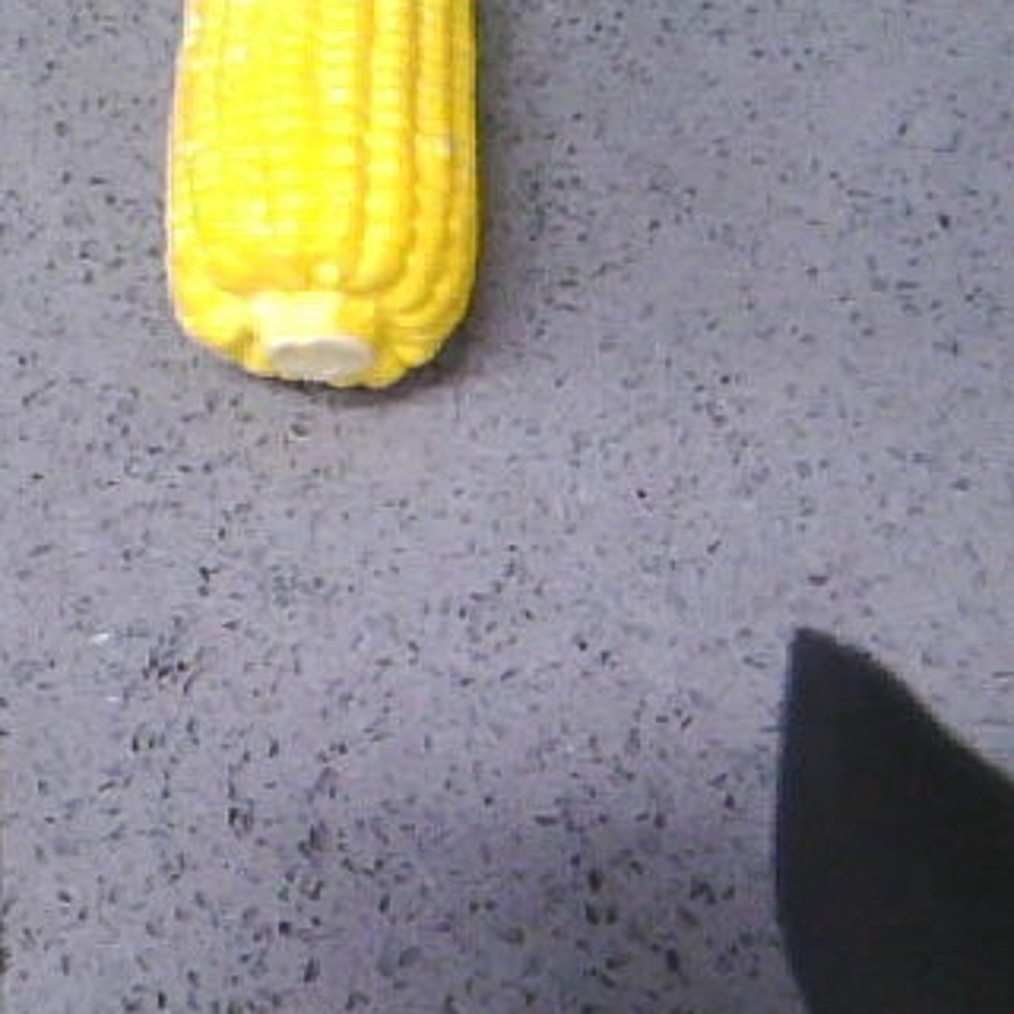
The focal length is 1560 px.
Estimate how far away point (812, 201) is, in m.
0.288
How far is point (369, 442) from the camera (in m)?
0.266
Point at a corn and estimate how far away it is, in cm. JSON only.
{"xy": [321, 118], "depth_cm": 24.3}
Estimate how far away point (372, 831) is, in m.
0.234
